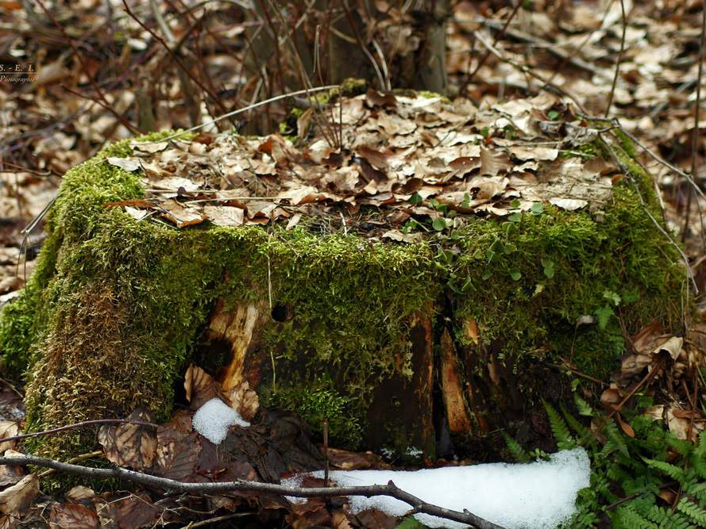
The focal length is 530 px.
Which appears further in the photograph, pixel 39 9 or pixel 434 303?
pixel 39 9

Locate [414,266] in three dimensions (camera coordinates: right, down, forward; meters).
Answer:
(0.27, 0.01, 2.29)

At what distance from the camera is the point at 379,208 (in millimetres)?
2696

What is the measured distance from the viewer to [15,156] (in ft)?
17.2

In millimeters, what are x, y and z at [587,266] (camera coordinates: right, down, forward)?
(1127, 11, 2546)

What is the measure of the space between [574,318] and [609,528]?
917mm

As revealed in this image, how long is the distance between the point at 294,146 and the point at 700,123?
4.59m

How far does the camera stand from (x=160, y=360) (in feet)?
7.73

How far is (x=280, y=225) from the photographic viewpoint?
2.49 metres

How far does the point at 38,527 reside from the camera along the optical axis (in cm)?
207

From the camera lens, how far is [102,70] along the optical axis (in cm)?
639

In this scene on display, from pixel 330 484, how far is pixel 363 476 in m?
0.16

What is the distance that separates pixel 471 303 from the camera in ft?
7.95

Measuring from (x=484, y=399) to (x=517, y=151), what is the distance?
1440 mm

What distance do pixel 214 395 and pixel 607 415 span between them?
181cm

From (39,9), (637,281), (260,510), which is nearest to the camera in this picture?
(260,510)

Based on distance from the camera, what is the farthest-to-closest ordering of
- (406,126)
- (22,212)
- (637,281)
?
(22,212), (406,126), (637,281)

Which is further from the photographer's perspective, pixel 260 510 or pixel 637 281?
pixel 637 281

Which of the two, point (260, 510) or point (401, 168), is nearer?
point (260, 510)

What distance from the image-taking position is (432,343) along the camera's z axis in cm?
244

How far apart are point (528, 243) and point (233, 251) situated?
1359 millimetres

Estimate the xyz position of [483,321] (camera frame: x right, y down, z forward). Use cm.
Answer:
(61, 27, 246)

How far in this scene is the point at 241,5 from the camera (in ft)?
14.1
